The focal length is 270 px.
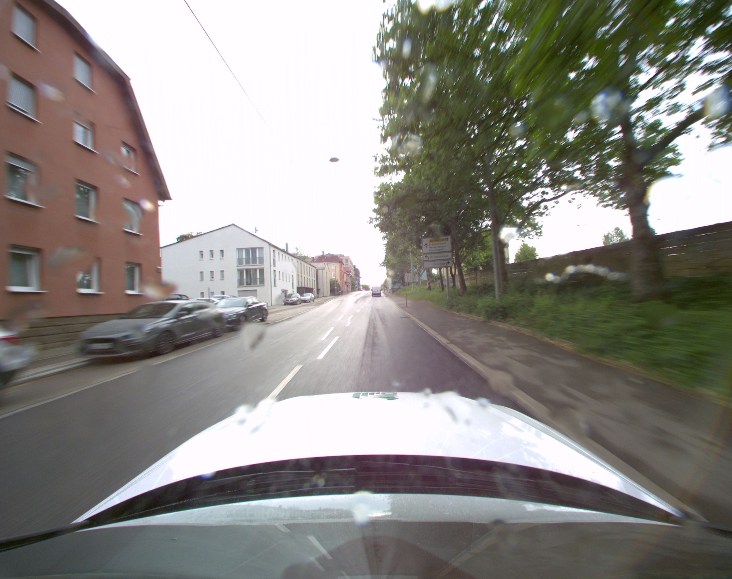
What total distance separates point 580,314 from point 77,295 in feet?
55.4

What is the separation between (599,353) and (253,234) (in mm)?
37441

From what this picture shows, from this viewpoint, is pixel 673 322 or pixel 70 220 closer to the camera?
pixel 673 322

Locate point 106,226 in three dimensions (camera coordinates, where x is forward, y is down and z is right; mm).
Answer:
(11990, -2654, -11582)

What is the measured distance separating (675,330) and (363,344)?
6176mm

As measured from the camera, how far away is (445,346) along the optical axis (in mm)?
7278

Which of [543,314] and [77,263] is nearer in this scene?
[543,314]

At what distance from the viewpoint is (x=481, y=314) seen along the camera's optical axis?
1186 cm

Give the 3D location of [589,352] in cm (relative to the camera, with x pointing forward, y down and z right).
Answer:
(531, 125, 423)

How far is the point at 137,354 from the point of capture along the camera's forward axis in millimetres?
6737

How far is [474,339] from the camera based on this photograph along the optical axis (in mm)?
7442

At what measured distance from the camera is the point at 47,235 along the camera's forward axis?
9798 millimetres

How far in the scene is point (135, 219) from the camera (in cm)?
1364

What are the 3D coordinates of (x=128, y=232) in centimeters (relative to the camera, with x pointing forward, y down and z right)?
(1305, -260, -1158)

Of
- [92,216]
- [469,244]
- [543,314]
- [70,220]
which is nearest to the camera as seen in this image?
[543,314]

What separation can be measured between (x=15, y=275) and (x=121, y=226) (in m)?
4.31

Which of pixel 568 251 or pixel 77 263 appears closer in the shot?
pixel 77 263

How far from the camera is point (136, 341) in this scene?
6.71m

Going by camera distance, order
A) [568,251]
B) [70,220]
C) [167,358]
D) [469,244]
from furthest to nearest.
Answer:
[469,244], [568,251], [70,220], [167,358]

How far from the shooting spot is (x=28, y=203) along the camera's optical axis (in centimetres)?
922

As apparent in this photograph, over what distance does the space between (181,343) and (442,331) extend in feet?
26.2

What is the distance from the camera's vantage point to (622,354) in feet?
15.5

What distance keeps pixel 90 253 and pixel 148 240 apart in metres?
3.19
